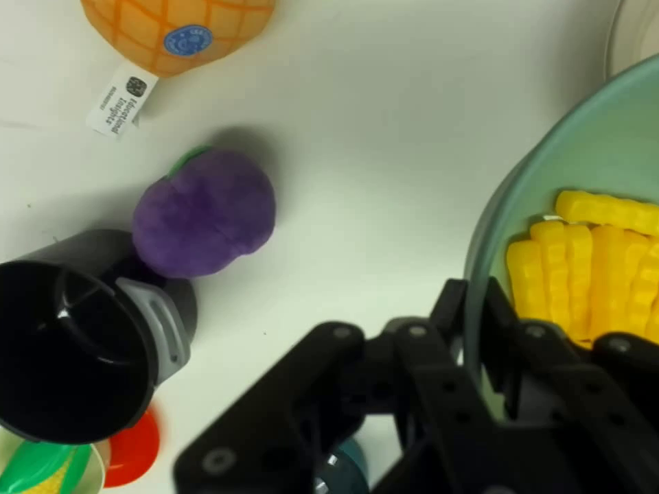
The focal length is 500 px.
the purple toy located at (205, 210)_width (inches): 3.2
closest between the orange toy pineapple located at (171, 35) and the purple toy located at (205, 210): orange toy pineapple
